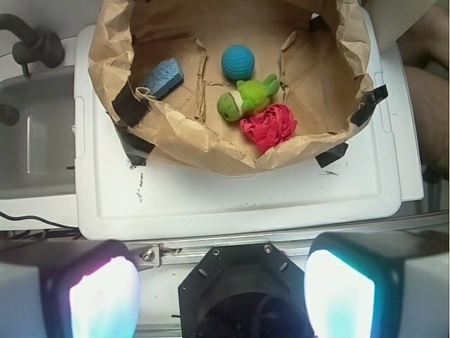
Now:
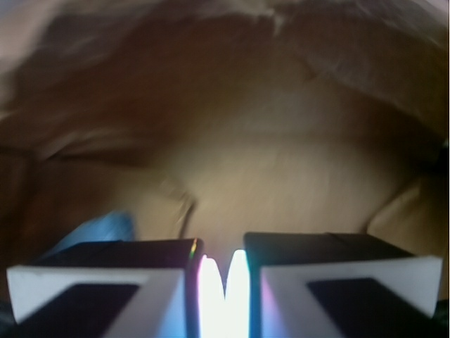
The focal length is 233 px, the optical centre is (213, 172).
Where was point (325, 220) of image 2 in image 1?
[264, 57]
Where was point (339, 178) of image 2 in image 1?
[269, 39]
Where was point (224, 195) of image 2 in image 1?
[220, 51]
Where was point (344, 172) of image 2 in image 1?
[270, 36]
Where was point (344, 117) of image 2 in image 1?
[266, 10]
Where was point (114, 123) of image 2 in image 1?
[169, 20]
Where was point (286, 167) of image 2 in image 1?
[246, 37]
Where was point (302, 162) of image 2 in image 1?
[252, 34]
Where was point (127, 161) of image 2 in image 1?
[173, 41]
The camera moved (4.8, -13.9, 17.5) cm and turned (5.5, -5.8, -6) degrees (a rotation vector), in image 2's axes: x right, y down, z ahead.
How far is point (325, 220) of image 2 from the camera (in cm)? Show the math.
Same point in image 1: (264, 57)
Lens distortion: small
With the camera's turn undone = (264, 57) rotated by (-5.5, 5.8, 6) degrees = (297, 88)
Shift in y = 88 - 220 = -132 px
Pixels from centre = 88 - 172 = -84 px
Depth = (focal length * move down - pixels from centre * move ahead) / shift = (233 * (-13.9) - (-84) * 17.5) / (-132) = (-3238.7 - (-1470)) / (-132) = -1768.7 / (-132) = 13.4 cm
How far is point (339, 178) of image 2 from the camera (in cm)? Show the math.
Same point in image 1: (269, 39)
Lens distortion: small
With the camera's turn undone = (269, 39) rotated by (-5.5, 5.8, 6) degrees = (304, 71)
Shift in y = 71 - 178 = -107 px
Pixels from centre = 71 - 172 = -101 px
Depth = (focal length * move down - pixels from centre * move ahead) / shift = (233 * (-13.9) - (-101) * 17.5) / (-107) = (-3238.7 - (-1767.5)) / (-107) = -1471.2 / (-107) = 13.7 cm
